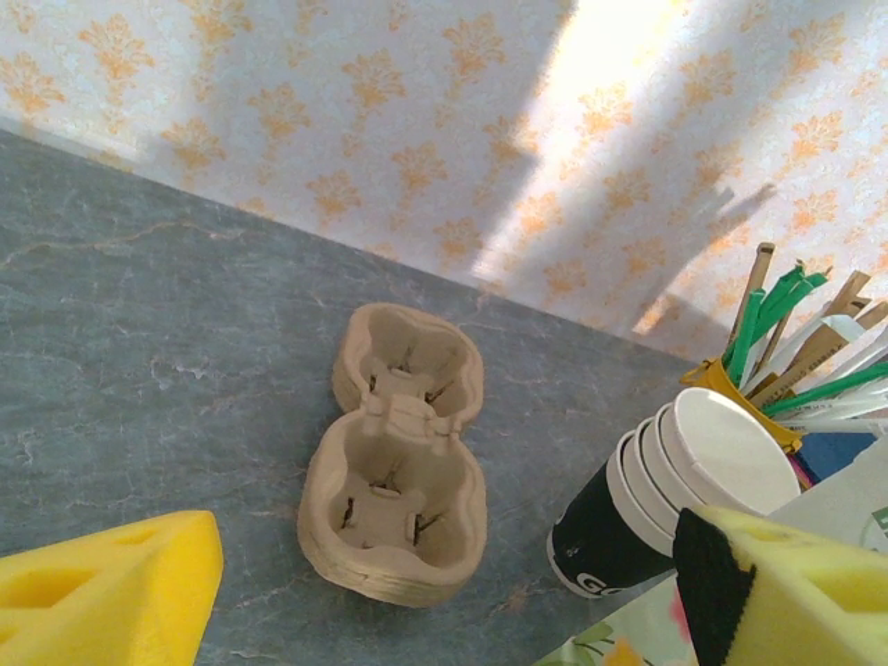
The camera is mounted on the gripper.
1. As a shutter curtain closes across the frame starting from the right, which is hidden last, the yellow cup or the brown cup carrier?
The brown cup carrier.
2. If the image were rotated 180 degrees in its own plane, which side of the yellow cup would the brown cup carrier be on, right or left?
Right.
